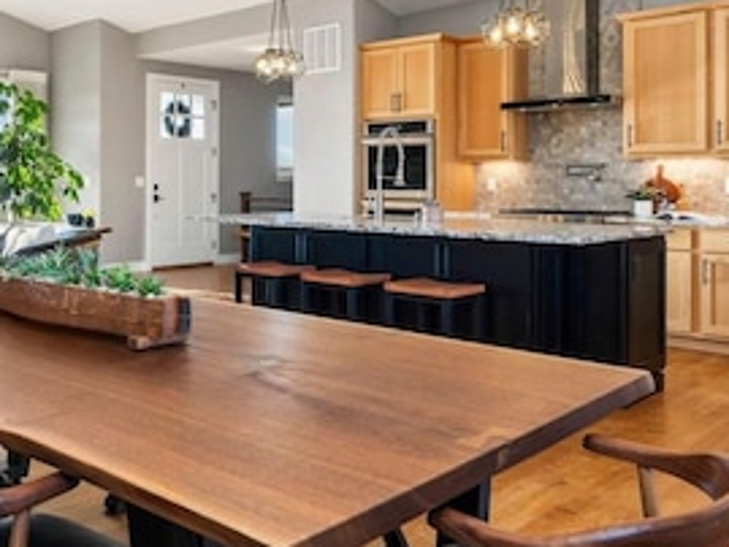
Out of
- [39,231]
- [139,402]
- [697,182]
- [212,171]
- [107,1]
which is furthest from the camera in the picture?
[212,171]

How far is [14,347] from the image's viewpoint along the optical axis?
5.91 ft

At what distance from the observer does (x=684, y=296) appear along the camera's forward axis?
5.82 m

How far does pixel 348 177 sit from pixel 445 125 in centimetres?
93

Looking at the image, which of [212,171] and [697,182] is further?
[212,171]

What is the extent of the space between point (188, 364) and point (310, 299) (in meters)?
3.35

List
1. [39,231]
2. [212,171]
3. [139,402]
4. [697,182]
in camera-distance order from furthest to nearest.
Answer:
1. [212,171]
2. [697,182]
3. [39,231]
4. [139,402]

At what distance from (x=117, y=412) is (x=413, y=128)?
19.0ft

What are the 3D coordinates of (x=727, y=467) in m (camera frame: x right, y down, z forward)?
(0.49, 0.26, 1.28)

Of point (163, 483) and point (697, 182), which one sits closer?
point (163, 483)

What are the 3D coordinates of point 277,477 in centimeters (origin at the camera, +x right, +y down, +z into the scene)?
(-12, 26, 110)

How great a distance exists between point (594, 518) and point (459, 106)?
183 inches

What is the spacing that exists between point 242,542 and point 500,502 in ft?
7.27

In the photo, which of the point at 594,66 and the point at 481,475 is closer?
the point at 481,475

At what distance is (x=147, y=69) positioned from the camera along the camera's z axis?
8786mm

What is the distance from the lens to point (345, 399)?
1477mm

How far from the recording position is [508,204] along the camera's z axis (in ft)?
23.3

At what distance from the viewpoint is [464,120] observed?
277 inches

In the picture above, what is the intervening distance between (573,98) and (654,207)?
98cm

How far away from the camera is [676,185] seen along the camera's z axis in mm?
6389

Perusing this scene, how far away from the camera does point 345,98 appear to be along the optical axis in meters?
7.16

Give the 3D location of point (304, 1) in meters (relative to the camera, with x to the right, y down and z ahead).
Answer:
(-0.55, -2.44, 7.33)

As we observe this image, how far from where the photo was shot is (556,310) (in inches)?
169
